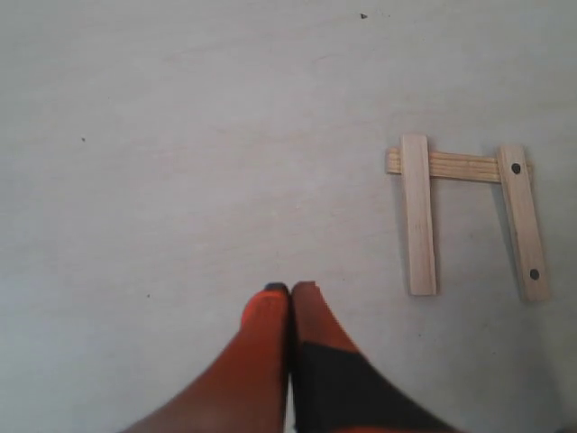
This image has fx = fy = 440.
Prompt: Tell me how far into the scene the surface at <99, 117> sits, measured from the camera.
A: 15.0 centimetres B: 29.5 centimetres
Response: B

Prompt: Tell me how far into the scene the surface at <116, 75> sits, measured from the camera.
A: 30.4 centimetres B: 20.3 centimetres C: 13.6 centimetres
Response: A

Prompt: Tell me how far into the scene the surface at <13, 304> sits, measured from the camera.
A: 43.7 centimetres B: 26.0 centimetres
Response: B

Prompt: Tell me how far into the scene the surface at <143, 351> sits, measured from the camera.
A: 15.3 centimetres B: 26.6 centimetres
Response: B

